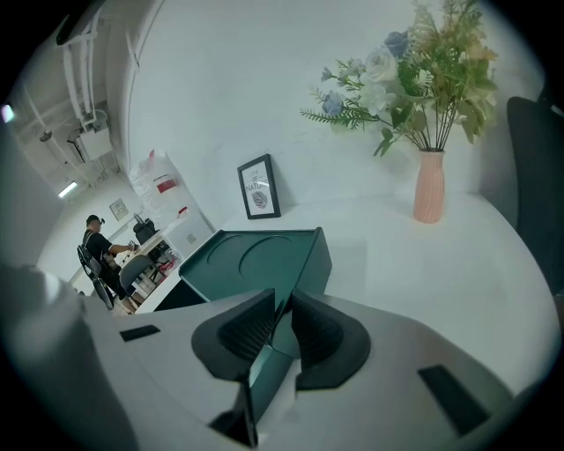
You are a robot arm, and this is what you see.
box visible ... Yes
